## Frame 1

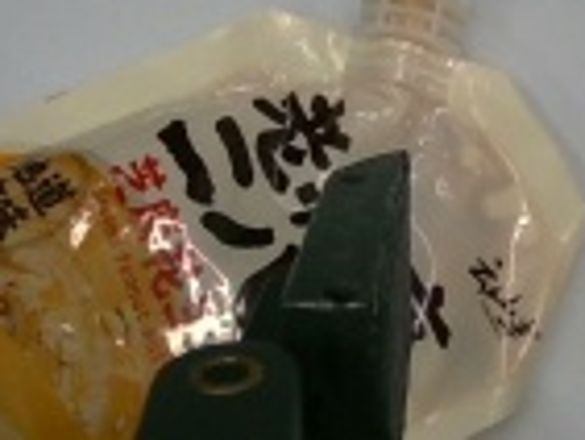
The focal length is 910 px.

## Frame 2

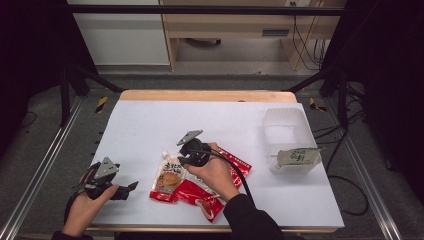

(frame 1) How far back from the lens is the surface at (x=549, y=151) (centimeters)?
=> 17.1 cm
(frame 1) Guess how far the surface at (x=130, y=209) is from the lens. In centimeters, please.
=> 16.5 cm
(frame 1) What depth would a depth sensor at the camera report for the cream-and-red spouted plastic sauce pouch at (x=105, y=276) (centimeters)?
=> 16.0 cm
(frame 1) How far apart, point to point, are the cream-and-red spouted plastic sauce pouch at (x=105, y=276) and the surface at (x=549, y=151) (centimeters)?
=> 8.5 cm
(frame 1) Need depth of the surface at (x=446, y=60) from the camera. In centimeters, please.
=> 17.5 cm
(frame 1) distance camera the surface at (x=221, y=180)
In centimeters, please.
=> 16.8 cm
